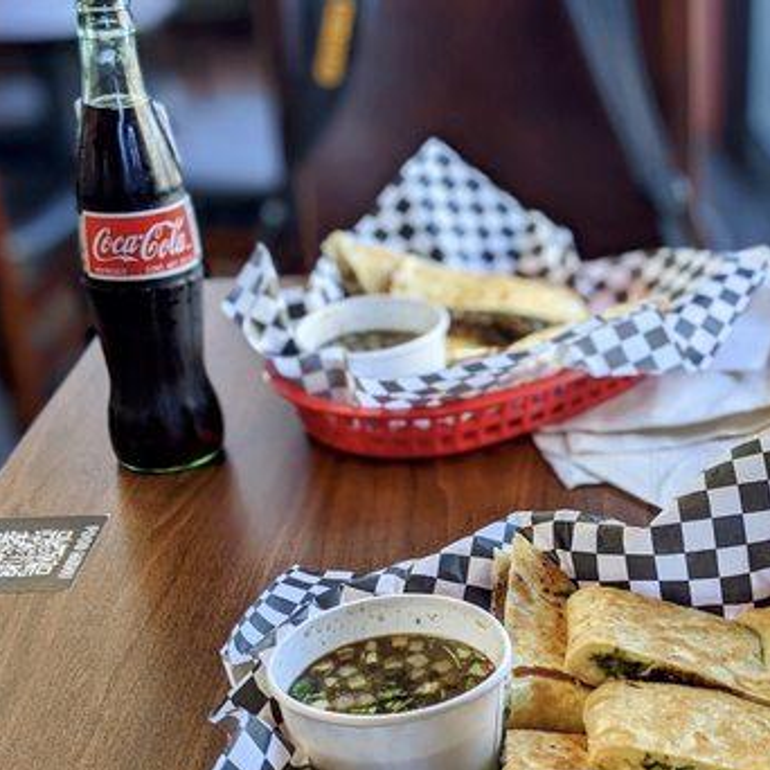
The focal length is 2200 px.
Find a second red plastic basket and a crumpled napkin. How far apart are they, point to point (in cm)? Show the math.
Second red plastic basket: pixel (449, 415), depth ≈ 104.4 cm
Crumpled napkin: pixel (732, 401), depth ≈ 107.8 cm
Offset across the image ≈ 13.7 cm
Depth offset = 107.8 - 104.4 = 3.4 cm
Distance = sqrt(offset across the image^2 + depth offset^2) = sqrt(13.7^2 + 3.4^2) = 14.1 cm
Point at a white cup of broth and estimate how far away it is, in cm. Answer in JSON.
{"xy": [397, 699], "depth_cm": 79.9}
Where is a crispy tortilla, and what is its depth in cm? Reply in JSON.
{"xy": [732, 649], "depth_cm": 83.9}
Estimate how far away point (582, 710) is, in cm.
81.2
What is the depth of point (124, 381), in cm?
104.4
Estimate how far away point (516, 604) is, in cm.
85.3
